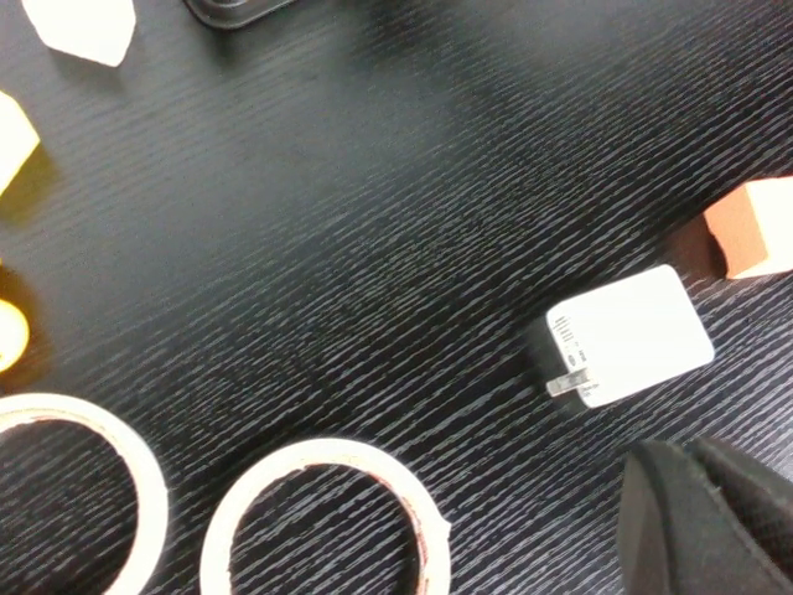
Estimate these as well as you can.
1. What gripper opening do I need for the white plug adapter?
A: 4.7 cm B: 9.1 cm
A: 4.7 cm
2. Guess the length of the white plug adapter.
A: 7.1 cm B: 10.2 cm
A: 7.1 cm
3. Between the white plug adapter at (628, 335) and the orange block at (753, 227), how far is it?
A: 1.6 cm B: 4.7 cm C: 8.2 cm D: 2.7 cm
C: 8.2 cm
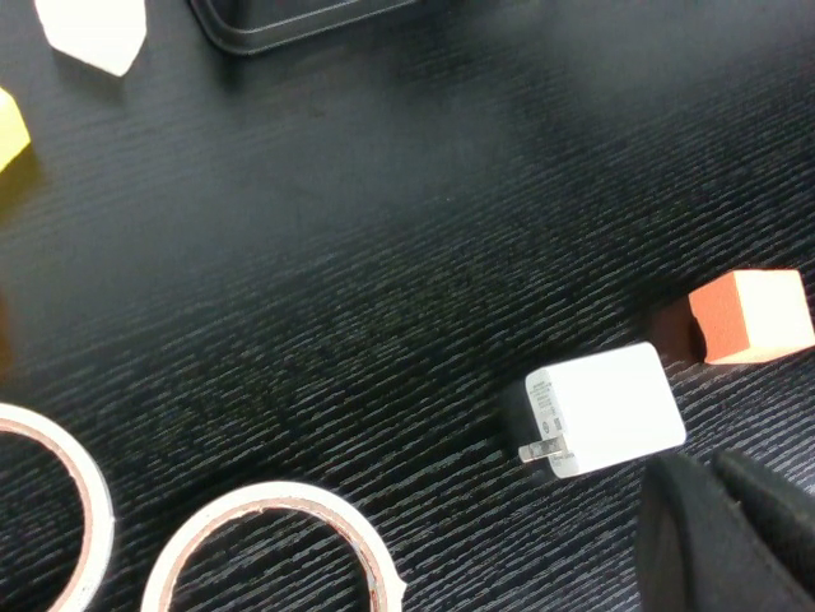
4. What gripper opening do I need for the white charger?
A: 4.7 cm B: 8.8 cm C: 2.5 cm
A: 4.7 cm
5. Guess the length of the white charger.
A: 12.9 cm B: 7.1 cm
B: 7.1 cm
